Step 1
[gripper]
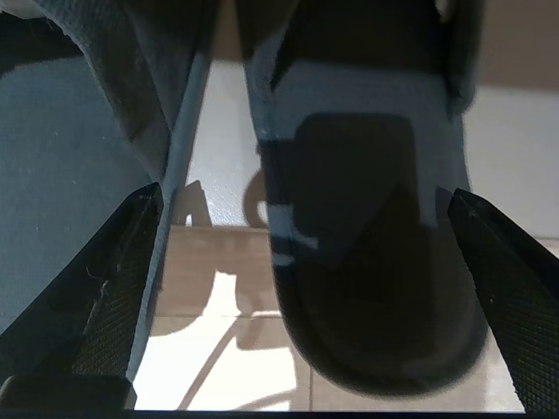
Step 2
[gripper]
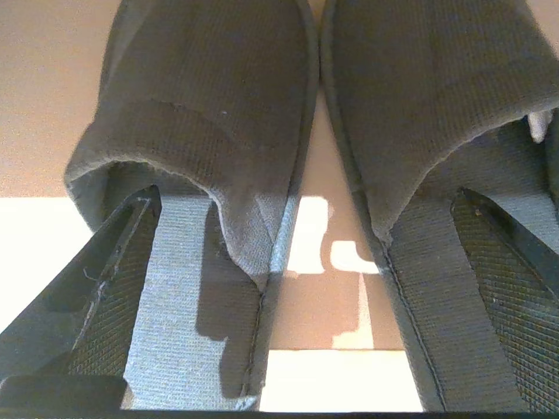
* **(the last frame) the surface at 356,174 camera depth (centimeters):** 16.6
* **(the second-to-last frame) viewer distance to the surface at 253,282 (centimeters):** 20.1
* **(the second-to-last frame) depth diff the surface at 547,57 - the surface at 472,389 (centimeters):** -6.7
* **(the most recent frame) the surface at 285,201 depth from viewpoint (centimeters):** 16.5
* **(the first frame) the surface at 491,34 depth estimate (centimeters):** 14.9
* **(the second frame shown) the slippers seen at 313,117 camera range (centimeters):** 17.9
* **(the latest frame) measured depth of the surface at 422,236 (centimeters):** 15.8
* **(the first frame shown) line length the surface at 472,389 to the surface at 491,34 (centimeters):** 19.4
